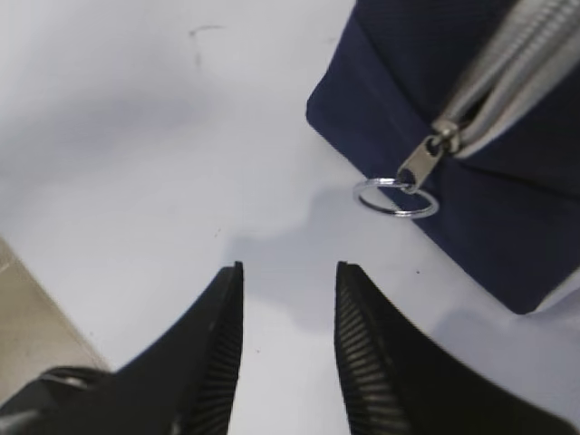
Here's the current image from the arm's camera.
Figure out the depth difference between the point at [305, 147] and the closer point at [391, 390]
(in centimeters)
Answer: 16.7
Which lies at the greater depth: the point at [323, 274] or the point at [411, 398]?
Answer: point at [323, 274]
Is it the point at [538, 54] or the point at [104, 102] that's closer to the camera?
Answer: point at [538, 54]
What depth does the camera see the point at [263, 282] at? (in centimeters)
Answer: 21.2
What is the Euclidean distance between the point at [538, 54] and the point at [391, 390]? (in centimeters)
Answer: 6.9
